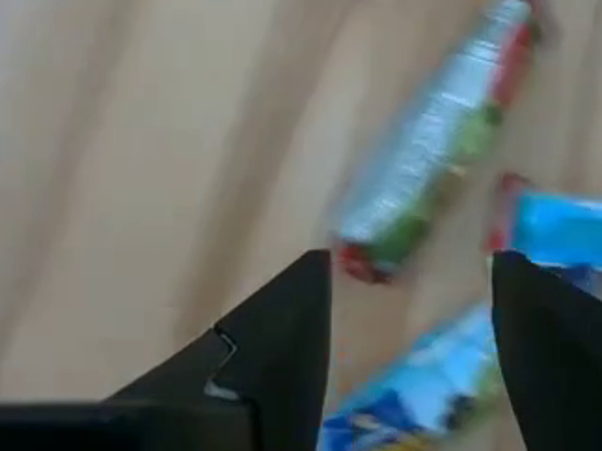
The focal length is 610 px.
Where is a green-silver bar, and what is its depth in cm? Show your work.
Position in the image: (435, 150)
Edge pixels: (344, 269), (539, 2)
Apparent size = sqrt((539 - 344)^2 + (269 - 2)^2) = 331 px
Real size ≈ 12.5 cm
Depth = focal length * real size / apparent size = 610 * 12.5 / 331 = 23.0 cm
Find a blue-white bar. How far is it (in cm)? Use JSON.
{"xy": [407, 388], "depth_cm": 21.2}
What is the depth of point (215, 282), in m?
0.226
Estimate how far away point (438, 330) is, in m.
0.228
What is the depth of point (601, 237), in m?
0.222
